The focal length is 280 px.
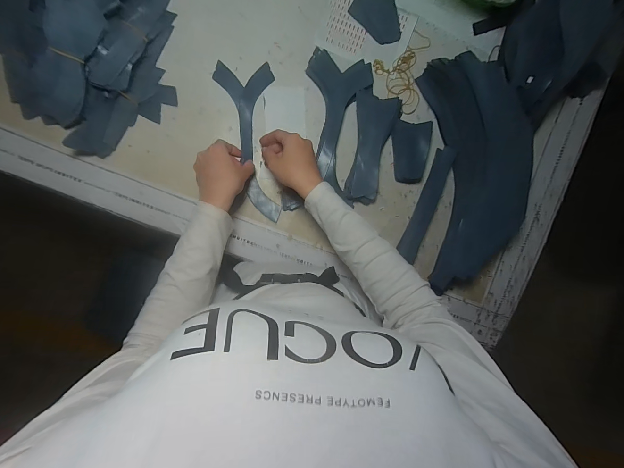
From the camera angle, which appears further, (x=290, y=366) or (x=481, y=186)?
(x=481, y=186)

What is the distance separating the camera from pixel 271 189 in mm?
471

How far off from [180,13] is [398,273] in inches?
19.89

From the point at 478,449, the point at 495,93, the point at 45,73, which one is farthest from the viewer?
the point at 495,93

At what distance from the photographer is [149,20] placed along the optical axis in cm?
41.7

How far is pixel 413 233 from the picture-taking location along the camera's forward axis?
0.488m

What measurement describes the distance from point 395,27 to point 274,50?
0.668ft

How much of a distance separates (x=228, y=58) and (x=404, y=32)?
29.3 centimetres

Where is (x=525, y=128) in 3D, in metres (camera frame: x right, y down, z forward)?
(0.327, -0.162, 0.432)

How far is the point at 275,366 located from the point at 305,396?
26mm

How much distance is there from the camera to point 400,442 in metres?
0.156

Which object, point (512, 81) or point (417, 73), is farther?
point (417, 73)

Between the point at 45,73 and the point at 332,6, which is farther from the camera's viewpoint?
the point at 332,6

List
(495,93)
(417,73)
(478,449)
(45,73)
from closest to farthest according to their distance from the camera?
(478,449), (45,73), (495,93), (417,73)

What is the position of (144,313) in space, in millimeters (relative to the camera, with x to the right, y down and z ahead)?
(-204, 96, 342)

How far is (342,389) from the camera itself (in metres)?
0.176

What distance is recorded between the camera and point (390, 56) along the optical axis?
470 millimetres

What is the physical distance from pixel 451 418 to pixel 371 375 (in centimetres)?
5.5

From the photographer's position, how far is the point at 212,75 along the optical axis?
17.62 inches

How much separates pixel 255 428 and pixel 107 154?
45.6 centimetres

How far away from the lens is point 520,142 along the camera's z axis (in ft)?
1.394

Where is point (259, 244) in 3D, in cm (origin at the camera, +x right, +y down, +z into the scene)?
(-8.8, 1.7, 46.9)

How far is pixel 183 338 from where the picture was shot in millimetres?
193
